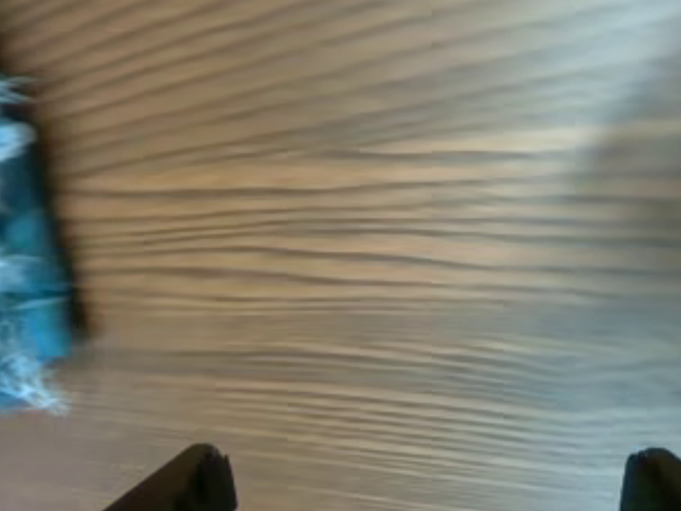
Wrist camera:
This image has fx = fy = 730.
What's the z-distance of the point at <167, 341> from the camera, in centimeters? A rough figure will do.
approx. 31 centimeters
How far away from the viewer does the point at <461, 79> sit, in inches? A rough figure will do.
approx. 8 inches
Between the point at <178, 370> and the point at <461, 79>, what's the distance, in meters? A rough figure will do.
approx. 0.17 meters
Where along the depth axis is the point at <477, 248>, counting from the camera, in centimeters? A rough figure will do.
approx. 23 centimeters
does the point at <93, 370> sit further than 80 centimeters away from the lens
no
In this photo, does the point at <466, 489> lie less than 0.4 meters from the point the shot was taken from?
yes
